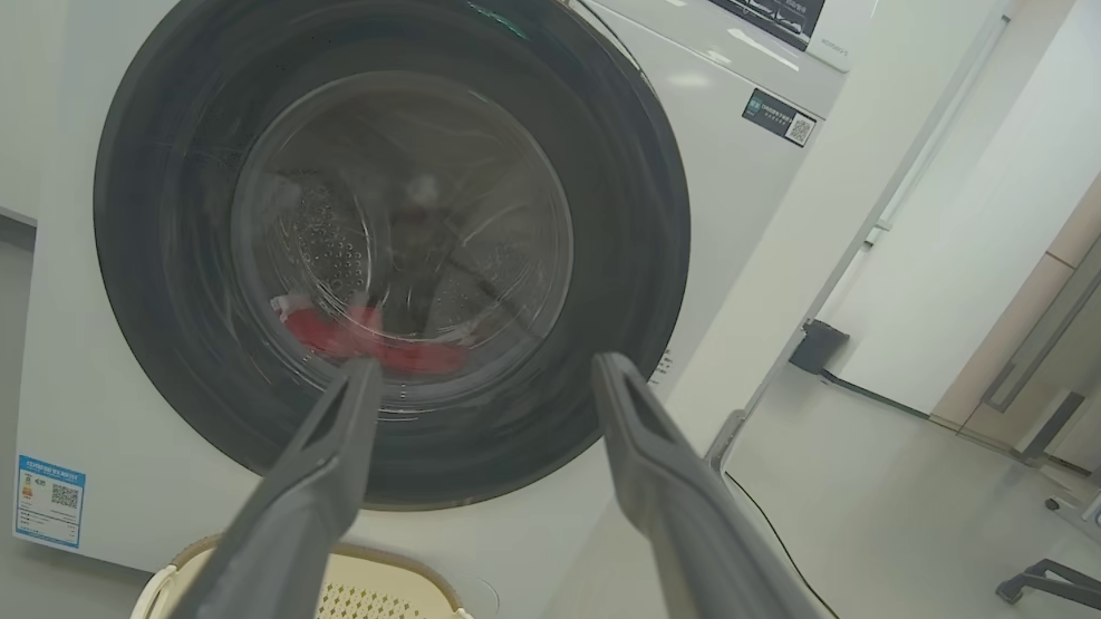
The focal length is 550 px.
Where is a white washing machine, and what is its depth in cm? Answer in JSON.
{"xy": [444, 108], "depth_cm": 43.0}
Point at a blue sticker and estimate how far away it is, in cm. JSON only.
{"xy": [47, 484], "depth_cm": 49.1}
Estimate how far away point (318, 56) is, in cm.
39.9
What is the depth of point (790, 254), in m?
1.022
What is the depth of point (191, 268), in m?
0.427
